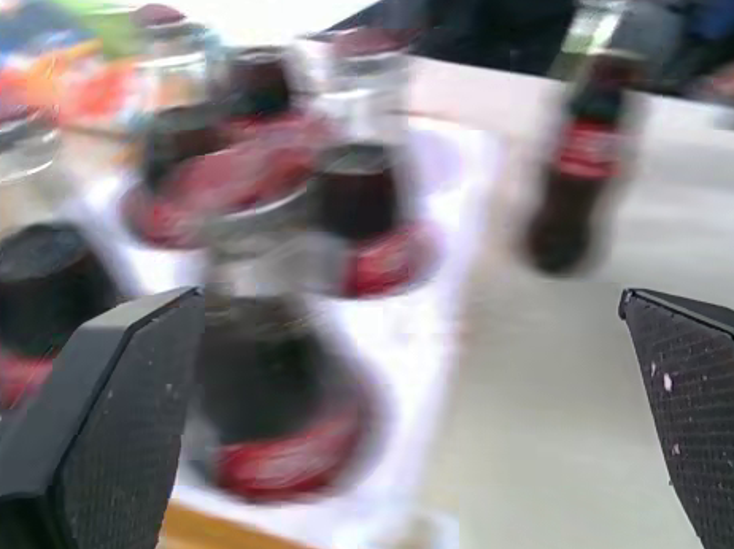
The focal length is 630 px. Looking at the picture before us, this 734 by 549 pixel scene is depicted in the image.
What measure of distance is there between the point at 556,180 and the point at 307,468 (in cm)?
25.2

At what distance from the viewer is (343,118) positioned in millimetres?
225

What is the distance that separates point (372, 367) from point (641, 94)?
0.227m

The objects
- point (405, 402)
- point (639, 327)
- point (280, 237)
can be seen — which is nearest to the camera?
point (639, 327)

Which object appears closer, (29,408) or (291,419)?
(29,408)

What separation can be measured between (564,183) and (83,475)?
0.341 m

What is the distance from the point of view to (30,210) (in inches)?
6.97

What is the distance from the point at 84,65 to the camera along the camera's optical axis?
1.646ft

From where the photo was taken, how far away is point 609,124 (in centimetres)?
33.6

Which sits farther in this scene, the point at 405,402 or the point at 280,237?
the point at 405,402

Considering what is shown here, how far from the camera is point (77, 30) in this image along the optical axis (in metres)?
0.517

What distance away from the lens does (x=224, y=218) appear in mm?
143

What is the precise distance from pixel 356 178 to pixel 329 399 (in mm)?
88

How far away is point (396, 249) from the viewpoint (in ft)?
0.815

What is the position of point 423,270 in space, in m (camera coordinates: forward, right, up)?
(0.255, 0.023, 0.002)

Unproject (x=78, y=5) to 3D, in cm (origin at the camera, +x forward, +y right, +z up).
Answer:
(52.9, -25.0, 23.4)

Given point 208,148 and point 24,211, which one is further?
point 208,148

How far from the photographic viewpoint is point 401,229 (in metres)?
0.250

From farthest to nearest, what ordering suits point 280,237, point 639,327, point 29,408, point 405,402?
1. point 405,402
2. point 280,237
3. point 639,327
4. point 29,408

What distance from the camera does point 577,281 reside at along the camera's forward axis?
40.0 centimetres

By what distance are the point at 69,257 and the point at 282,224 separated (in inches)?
3.06

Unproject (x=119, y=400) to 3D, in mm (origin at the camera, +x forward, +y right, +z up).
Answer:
(69, -27, -14)

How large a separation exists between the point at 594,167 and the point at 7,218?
0.958 ft
